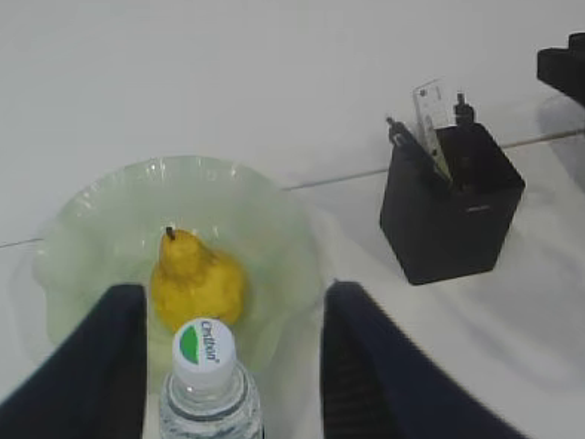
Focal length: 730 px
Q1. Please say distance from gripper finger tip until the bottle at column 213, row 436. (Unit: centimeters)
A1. 28.8

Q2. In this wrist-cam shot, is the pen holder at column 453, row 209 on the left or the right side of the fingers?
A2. right

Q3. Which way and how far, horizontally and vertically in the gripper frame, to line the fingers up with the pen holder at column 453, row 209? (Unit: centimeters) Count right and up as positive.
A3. [16.4, -16.3]

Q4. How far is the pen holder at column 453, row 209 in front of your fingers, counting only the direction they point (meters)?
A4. 0.378

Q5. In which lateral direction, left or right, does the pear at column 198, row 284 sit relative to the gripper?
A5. left

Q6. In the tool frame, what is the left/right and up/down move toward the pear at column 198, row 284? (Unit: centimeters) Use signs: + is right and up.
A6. [-2.1, -21.0]

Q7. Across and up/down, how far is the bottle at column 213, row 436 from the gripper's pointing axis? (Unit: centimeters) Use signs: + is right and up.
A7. [-0.8, -20.7]

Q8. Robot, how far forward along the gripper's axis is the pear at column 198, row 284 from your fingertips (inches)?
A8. 13.9

